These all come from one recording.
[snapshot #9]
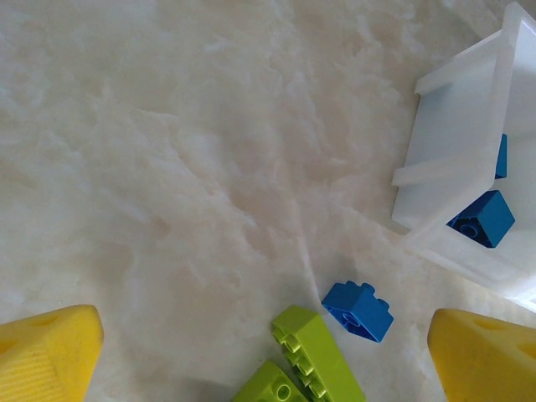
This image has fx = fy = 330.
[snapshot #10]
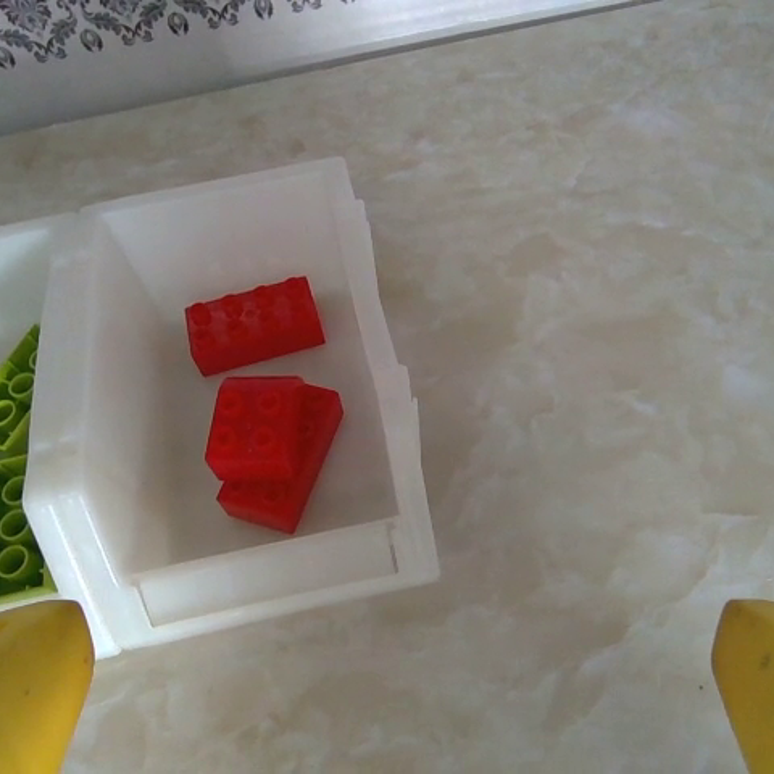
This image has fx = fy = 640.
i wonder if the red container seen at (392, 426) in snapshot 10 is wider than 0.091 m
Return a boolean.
True
